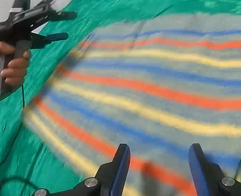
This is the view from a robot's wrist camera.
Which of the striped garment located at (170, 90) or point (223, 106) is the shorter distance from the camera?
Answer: point (223, 106)
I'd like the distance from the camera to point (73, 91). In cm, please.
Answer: approximately 28.4 cm
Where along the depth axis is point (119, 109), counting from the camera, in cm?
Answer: approximately 20.7 cm
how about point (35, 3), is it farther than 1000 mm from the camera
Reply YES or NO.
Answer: YES
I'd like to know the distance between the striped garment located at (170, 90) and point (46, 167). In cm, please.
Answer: approximately 20.9 cm
